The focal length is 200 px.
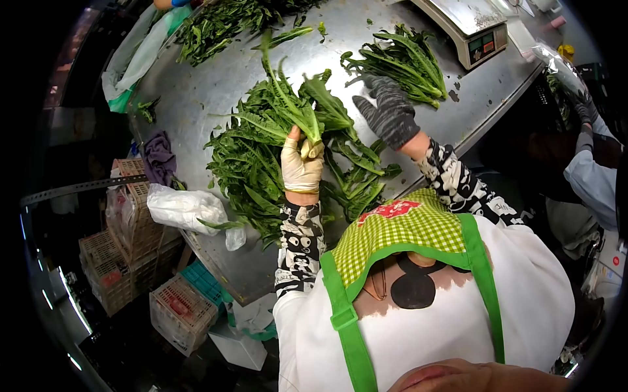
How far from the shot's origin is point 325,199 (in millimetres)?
497

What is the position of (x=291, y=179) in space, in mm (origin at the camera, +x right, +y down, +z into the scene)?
(-58, -34, 343)

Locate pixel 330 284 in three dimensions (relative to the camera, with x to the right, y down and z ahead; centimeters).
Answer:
(0.6, 11.0, 23.9)

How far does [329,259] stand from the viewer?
0.992 ft

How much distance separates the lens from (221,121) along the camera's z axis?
1.630ft

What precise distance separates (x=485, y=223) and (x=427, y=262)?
10.0 centimetres

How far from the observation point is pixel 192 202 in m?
0.47

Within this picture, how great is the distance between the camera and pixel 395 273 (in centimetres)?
21.8

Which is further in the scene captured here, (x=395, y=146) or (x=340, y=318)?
(x=395, y=146)

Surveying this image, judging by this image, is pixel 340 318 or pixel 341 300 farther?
pixel 341 300

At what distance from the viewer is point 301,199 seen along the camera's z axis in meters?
0.36

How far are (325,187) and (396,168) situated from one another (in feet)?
0.58

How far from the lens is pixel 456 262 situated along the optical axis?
17.6cm

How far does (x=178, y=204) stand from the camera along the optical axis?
0.48 m

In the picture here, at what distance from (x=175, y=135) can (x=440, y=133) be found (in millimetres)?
813

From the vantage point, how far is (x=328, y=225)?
0.51 metres

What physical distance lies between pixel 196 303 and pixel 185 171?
1040 millimetres

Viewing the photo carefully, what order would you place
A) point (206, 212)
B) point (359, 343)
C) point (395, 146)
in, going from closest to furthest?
point (359, 343), point (395, 146), point (206, 212)

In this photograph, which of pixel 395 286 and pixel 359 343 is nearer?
pixel 359 343

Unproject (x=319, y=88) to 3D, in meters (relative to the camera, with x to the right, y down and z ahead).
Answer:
(-0.013, -0.260, 0.421)

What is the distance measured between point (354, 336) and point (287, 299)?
17.8 centimetres

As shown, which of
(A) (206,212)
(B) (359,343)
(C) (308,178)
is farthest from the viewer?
(A) (206,212)

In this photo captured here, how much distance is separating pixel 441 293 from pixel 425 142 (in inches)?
9.19
